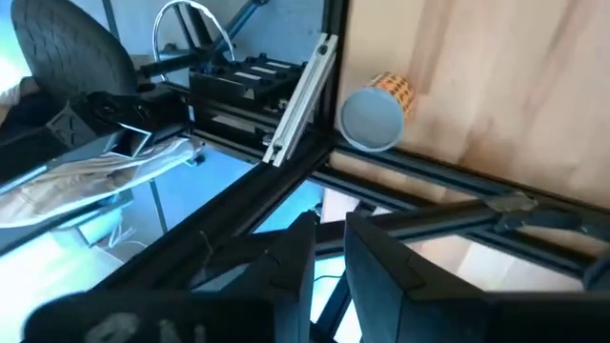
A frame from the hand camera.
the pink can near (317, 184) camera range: No pink can in view
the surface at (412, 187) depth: 365 millimetres
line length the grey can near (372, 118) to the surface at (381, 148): 30 millimetres
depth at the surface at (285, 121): 316 millimetres
